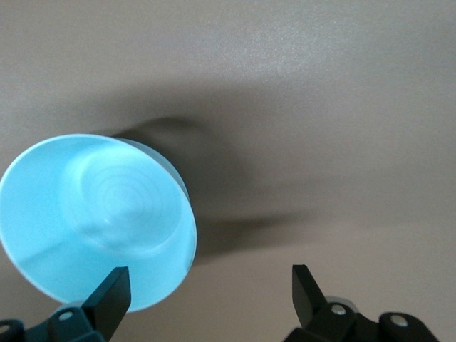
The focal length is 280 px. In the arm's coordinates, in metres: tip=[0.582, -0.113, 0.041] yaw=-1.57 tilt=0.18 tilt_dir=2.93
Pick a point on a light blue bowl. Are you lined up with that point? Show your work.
Light blue bowl: pixel (92, 204)
Going straight down, the gripper lands at: (217, 227)
Gap right in the image: about -0.093 m
Gap up in the image: about 0.022 m
Image right, in the arm's axes = (cos(yaw), sin(yaw)) = (cos(-1.57), sin(-1.57)) = (0.001, -1.000)
Image up, in the arm's axes = (-sin(yaw), cos(yaw)) = (1.000, 0.001)
Move = gap right * image right + gap up * image up = -0.093 * (0.001, -1.000) + 0.022 * (1.000, 0.001) = (0.022, 0.093) m
Goal = tip + move = (0.582, -0.113) + (0.022, 0.093) = (0.604, -0.020) m
Distance to move = sqrt(0.022^2 + 0.093^2) = 0.096 m
Lined up (within 0.02 m)? 0.096 >= 0.02, so no
